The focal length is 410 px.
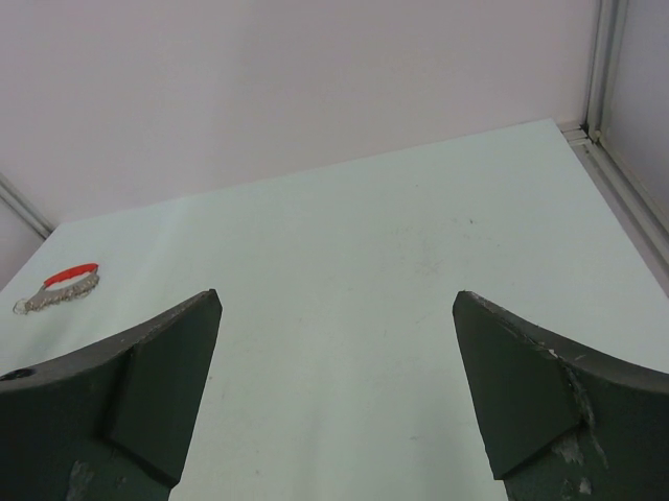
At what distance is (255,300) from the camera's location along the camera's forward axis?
1.916 ft

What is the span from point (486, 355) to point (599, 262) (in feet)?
1.405

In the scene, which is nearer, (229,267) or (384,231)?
(384,231)

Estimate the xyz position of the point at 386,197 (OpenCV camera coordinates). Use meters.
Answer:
(0.076, -0.089, 0.662)

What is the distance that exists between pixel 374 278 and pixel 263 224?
25.4 centimetres

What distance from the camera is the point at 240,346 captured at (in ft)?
1.743

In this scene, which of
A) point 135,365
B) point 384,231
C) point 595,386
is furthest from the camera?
point 384,231

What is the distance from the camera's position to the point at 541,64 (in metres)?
0.633

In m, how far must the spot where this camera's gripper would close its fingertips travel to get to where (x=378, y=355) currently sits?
0.333

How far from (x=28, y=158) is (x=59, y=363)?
992 millimetres

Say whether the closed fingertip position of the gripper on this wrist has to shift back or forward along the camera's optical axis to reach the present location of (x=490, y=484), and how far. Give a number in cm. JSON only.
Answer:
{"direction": "forward", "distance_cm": 19.5}

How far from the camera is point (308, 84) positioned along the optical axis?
0.688 metres

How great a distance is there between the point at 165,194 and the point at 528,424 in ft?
2.997

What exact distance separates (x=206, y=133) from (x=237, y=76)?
13.5 centimetres

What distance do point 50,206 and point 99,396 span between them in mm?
1078

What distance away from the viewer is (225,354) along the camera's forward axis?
20.88 inches

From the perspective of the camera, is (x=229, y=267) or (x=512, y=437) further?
(x=229, y=267)

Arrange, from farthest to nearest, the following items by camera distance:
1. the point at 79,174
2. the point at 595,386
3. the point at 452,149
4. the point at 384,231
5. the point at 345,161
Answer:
1. the point at 79,174
2. the point at 345,161
3. the point at 452,149
4. the point at 384,231
5. the point at 595,386

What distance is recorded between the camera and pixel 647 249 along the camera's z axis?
0.472 metres

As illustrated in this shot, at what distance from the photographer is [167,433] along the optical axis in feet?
0.347

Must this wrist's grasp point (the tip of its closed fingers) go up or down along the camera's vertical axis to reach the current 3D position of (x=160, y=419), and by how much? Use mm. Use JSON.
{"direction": "down", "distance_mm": 25}

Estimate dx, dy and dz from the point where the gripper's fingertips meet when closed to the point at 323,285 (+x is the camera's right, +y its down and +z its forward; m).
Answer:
(-0.020, 0.028, 0.416)

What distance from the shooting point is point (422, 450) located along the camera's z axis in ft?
1.244

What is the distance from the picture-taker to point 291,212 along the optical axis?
0.711 metres

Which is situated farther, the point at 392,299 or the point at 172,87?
the point at 172,87

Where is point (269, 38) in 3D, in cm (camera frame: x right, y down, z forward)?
(-11.0, -33.9, 64.0)

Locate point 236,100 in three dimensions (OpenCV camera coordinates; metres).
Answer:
(-0.181, -0.270, 0.719)
